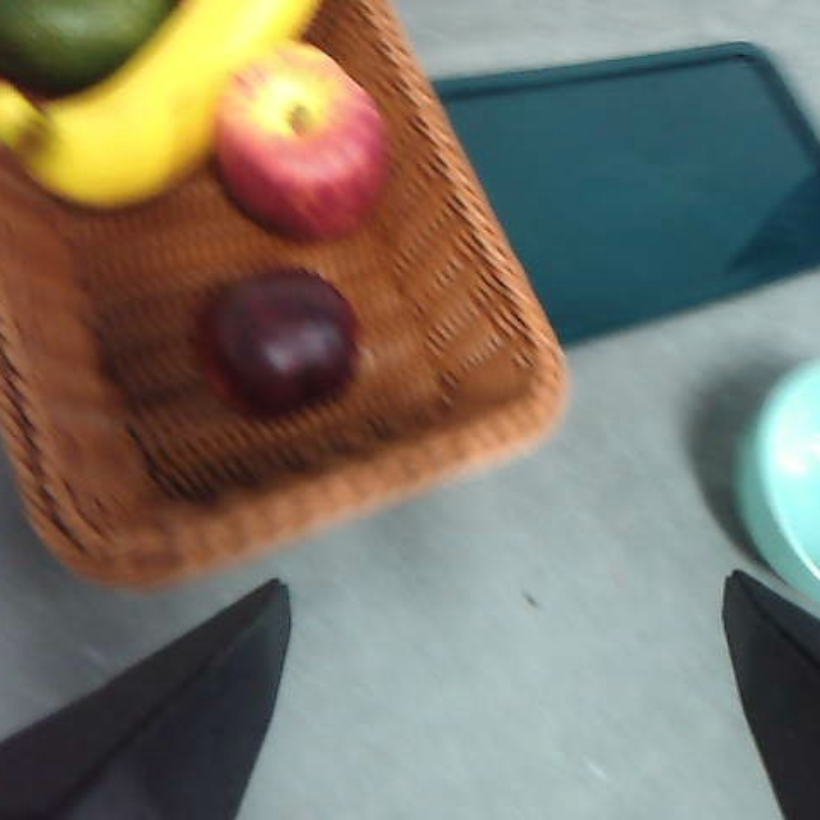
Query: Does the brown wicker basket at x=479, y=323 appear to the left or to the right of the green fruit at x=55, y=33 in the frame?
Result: right
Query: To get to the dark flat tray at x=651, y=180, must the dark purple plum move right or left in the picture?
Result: right
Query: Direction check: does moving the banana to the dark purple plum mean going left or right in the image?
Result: right
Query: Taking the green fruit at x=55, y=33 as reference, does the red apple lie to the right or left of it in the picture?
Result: right
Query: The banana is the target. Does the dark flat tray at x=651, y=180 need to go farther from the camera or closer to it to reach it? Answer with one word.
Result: closer
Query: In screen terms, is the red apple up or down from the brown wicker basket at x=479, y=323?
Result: up
